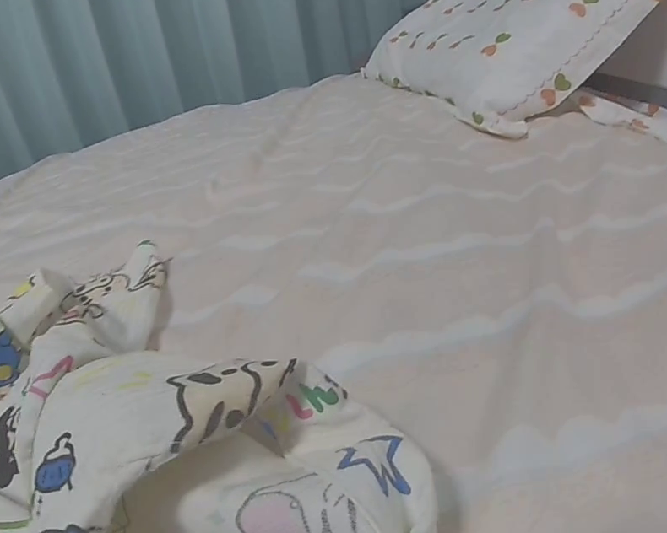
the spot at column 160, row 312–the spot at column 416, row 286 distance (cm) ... 15.4
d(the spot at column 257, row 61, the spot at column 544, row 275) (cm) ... 134.8
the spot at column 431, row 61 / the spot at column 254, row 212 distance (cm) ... 46.4
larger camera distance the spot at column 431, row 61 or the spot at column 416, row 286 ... spot at column 431, row 61
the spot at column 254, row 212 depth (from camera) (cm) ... 36.8
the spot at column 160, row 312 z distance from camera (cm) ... 26.0
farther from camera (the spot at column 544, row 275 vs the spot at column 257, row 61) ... spot at column 257, row 61
